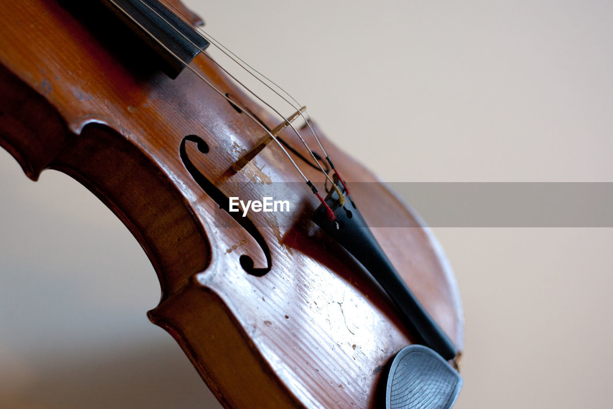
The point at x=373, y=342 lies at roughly 26.8 cm from the camera.
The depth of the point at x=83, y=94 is 23.5 cm.
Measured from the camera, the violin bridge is 27.3 cm away.
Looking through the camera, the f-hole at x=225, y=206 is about 25.6 cm away.
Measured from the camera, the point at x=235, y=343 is 23.1 cm away.
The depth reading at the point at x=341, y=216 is 27.6 cm.
